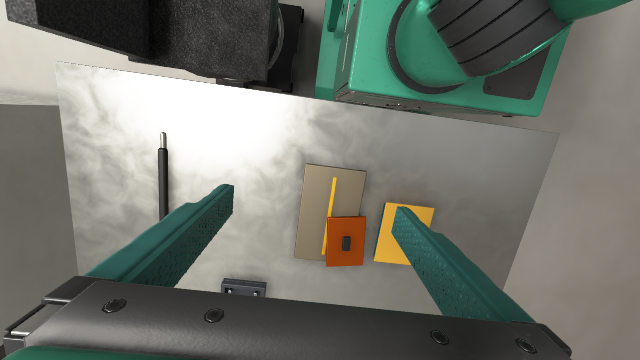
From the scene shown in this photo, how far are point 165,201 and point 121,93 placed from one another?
0.731ft

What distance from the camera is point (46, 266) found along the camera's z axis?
106.7cm

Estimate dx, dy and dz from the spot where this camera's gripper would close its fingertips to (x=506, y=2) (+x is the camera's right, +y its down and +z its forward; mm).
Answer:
(188, -199, 48)

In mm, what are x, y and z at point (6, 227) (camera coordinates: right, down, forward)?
(-1096, 166, 903)

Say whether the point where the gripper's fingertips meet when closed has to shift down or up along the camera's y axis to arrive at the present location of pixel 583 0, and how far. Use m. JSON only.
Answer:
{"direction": "up", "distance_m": 0.178}

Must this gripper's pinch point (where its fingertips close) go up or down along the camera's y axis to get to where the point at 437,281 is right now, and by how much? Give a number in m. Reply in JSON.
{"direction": "down", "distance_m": 0.030}

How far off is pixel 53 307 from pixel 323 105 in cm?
48.0

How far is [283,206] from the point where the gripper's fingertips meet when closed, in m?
0.364

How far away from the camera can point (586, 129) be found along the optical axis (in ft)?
4.319

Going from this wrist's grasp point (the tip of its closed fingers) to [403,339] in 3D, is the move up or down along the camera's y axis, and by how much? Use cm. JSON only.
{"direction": "down", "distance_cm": 1.7}

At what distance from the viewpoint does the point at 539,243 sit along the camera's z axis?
147.8 cm

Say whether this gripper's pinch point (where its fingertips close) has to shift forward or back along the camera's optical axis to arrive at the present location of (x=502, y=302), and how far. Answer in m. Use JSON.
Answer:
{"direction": "back", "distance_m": 0.103}

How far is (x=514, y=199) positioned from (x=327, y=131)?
438 millimetres

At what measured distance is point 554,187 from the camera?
1393mm

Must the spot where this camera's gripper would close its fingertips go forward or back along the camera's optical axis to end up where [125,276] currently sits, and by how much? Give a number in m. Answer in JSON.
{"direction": "back", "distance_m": 0.118}

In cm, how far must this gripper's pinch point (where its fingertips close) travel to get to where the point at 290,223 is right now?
37.7

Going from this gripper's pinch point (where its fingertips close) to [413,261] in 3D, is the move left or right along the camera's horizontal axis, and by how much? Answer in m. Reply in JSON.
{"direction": "right", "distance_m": 0.064}

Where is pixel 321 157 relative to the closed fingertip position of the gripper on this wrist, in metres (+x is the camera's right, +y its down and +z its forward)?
(0.007, -0.070, 0.328)

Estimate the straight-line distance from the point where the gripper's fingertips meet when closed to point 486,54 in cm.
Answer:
26.6

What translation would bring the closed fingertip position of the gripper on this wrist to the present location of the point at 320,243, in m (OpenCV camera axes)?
(0.005, 0.117, 0.368)
